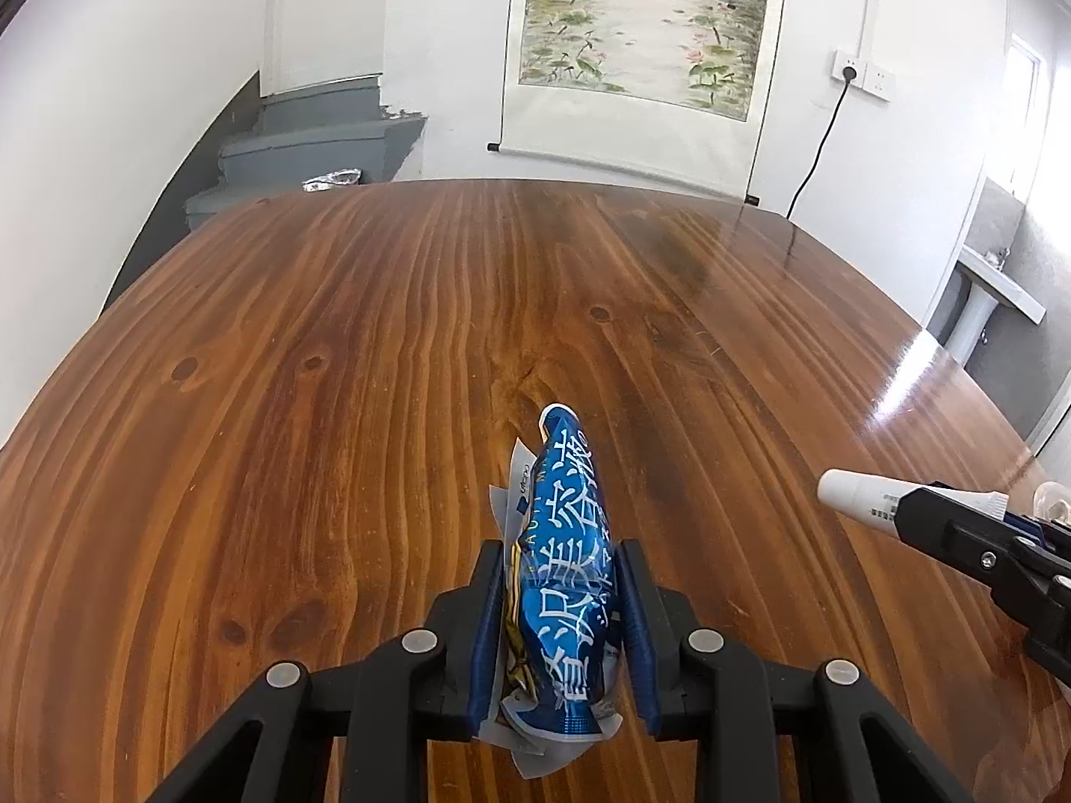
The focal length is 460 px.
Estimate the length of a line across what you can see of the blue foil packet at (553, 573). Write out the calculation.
Physical size ~ 2.3 cm
Endpoints: (510, 573), (613, 573)
Size in the image = 613 - 510 = 103 px
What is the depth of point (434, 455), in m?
0.22
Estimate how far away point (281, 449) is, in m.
0.21
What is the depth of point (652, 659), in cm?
7.6
